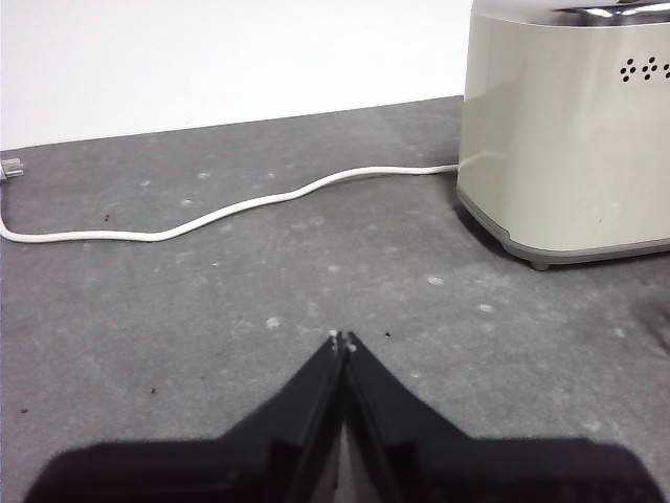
Determine whether the surface at [593, 293] is positioned at a distance of less than 70 centimetres from the camera. True or false? true
Estimate the distance between the camera and the surface at [296, 403]. In centimetres, please. 9 centimetres
what's the real distance the surface at [366, 203] to the surface at [296, 403]
In centimetres, please. 39 centimetres
please estimate depth for the surface at [179, 85]
In centimetres, please. 69 centimetres
